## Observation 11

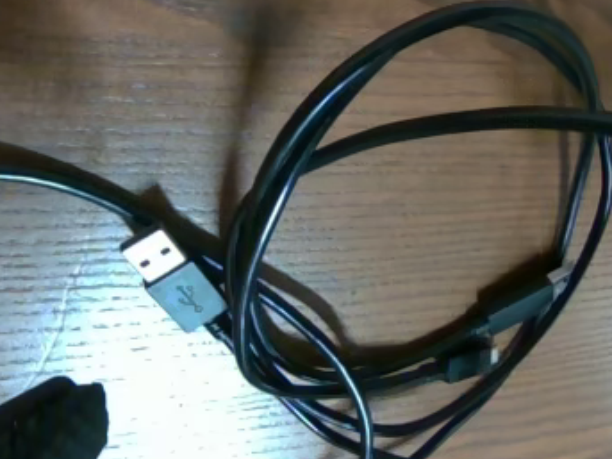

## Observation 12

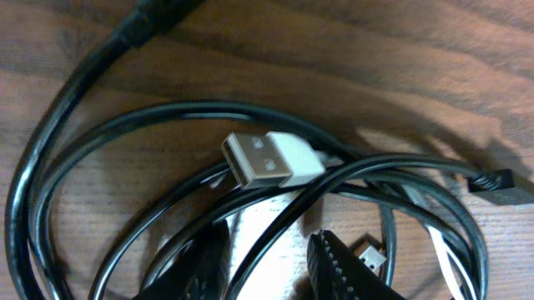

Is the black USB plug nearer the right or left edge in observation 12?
right

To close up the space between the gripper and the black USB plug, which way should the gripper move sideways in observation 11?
left

